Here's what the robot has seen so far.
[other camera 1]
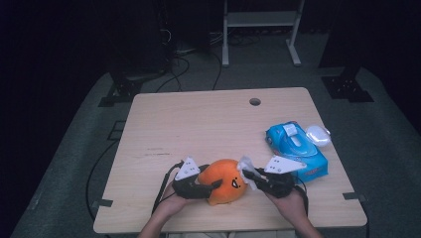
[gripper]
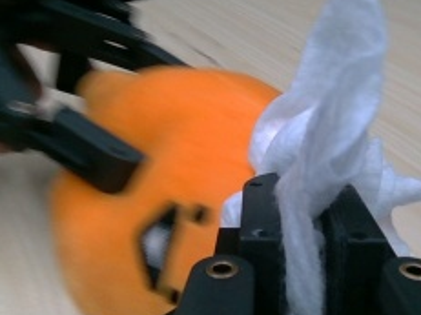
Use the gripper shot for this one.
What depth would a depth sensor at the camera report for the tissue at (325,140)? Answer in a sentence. Its depth is about 0.080 m.
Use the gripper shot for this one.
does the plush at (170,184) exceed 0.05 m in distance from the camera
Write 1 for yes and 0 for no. 1
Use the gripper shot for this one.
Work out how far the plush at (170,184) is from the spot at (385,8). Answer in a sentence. The distance is about 0.459 m.
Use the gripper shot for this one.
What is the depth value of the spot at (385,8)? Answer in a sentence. It's roughly 0.471 m from the lens.
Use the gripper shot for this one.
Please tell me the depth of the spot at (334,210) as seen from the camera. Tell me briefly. Roughly 0.080 m.
